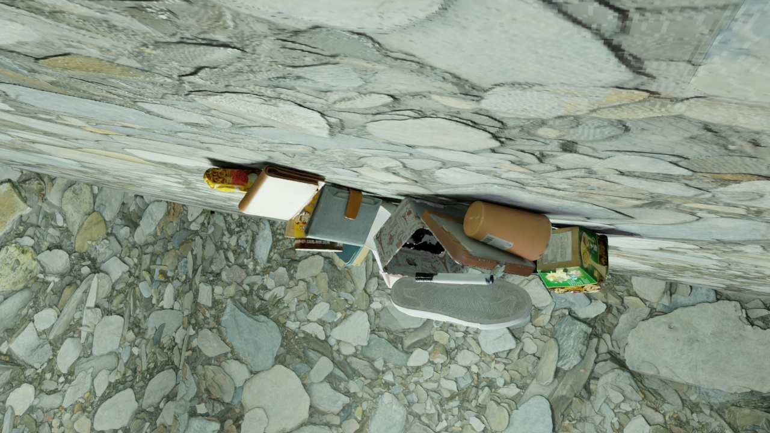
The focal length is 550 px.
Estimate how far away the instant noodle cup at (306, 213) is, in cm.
107.4
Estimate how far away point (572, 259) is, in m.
0.97
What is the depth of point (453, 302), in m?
0.92
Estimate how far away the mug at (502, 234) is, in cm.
87.8
